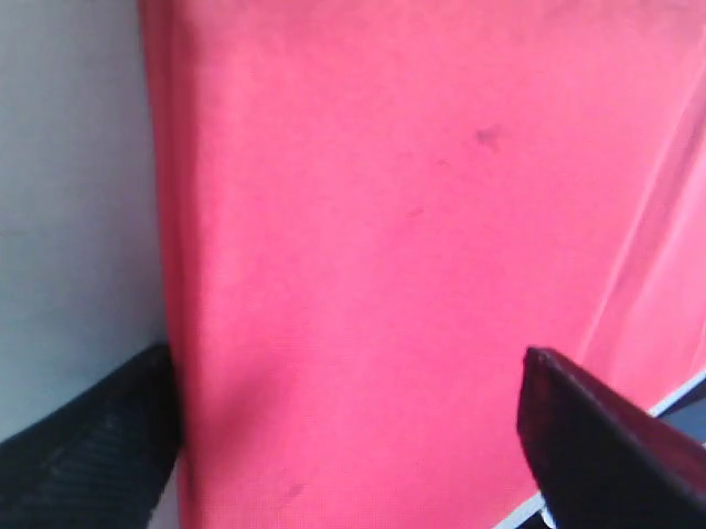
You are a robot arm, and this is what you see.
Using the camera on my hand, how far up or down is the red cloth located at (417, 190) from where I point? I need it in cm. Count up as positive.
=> 3.4
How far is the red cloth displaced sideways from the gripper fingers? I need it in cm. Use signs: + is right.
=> 1.6
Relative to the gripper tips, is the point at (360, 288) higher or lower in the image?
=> higher
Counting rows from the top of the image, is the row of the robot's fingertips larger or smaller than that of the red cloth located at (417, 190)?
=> larger
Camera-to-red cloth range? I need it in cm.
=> 14.4
